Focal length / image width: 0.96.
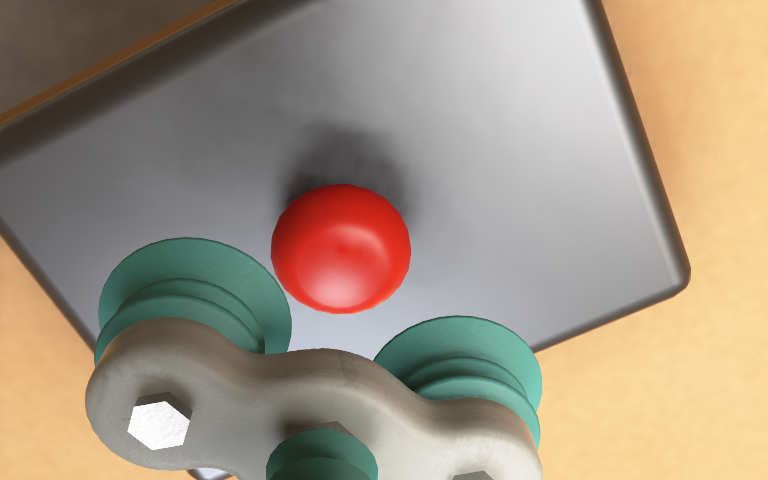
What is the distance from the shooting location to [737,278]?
0.233 metres

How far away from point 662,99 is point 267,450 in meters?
0.154

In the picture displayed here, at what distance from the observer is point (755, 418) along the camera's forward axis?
0.845 ft

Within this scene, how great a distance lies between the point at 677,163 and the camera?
0.216 metres

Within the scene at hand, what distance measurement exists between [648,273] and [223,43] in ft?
0.400

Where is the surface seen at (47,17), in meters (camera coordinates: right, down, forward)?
(-0.428, -0.283, 0.937)

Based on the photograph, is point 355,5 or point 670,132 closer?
point 355,5

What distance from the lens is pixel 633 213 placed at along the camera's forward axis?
18.7cm

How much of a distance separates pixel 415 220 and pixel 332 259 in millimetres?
27

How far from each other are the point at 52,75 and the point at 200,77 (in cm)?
91.0

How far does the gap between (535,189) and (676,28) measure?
63 millimetres

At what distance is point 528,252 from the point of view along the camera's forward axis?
7.50 inches

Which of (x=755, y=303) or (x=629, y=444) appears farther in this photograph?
(x=629, y=444)

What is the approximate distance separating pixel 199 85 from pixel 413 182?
0.182 feet

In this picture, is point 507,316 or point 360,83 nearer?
point 360,83

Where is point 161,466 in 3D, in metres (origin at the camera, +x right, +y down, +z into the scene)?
(-0.033, 0.034, 0.109)

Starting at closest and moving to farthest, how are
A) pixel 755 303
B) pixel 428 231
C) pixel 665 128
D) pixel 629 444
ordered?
pixel 428 231
pixel 665 128
pixel 755 303
pixel 629 444

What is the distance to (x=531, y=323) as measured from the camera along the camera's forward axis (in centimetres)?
20.0

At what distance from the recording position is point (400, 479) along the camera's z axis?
0.367ft

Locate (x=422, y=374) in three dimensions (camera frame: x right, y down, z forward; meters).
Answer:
(0.006, 0.023, 0.124)

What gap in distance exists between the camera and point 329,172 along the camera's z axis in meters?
0.179

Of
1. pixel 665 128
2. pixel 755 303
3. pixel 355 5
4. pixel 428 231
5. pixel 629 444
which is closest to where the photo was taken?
pixel 355 5

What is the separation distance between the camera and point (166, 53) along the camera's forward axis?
0.169 meters
